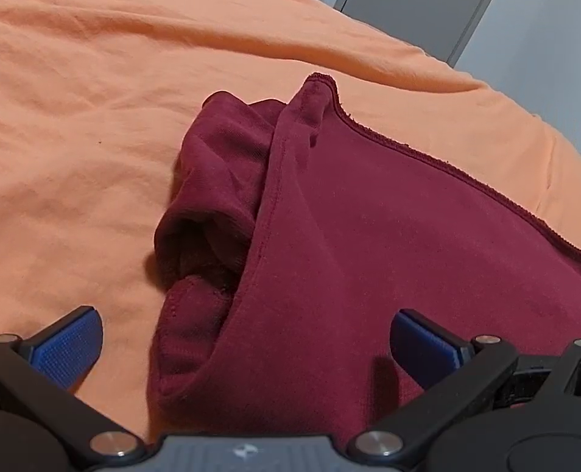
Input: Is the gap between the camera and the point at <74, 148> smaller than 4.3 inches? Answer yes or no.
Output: no
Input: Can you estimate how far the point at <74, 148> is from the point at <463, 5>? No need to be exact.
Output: 115 inches
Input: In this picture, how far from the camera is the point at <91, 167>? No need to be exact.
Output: 7 inches
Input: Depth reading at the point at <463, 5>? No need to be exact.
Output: 97 inches
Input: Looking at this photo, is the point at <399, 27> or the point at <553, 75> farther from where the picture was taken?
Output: the point at <399, 27>
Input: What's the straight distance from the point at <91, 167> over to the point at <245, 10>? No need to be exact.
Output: 15 inches
